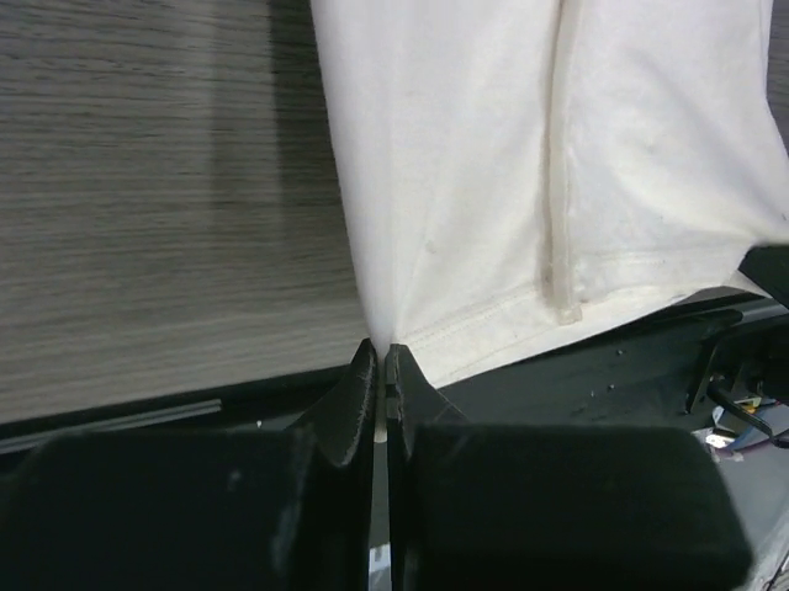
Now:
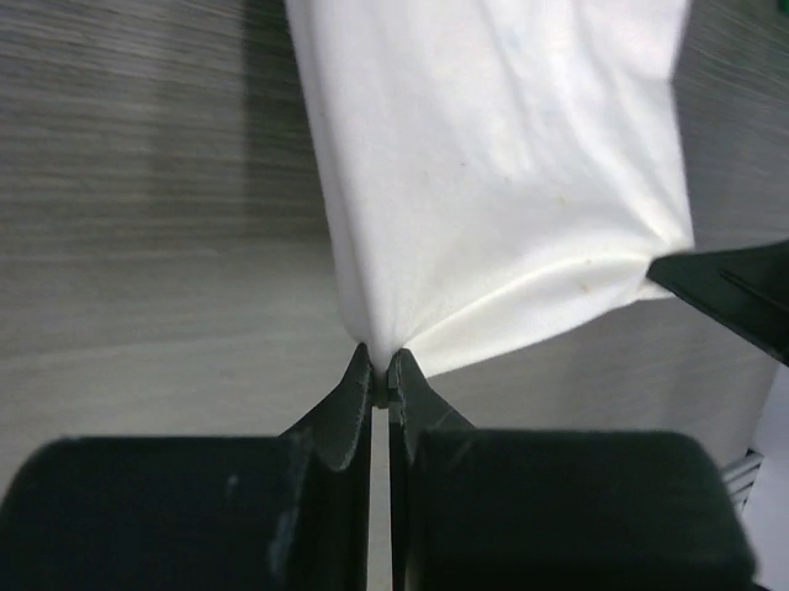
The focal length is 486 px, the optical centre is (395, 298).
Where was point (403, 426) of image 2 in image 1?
on the gripper
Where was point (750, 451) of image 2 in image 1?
out of view
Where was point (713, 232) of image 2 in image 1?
out of view
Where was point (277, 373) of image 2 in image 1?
out of view
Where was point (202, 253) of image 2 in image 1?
out of view
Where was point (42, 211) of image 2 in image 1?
out of view
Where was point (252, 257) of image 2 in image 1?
out of view
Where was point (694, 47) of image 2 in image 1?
out of view
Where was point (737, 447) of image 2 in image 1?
out of view
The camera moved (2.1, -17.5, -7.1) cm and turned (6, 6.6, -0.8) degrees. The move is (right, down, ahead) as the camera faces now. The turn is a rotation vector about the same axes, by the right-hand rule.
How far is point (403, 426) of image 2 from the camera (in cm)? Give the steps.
Match in image 1: it moves with the camera, so can't triangulate
Depth ~ 8.6 cm
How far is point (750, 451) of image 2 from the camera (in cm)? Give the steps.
Match in image 1: out of view, so can't triangulate
Depth ~ 63.7 cm
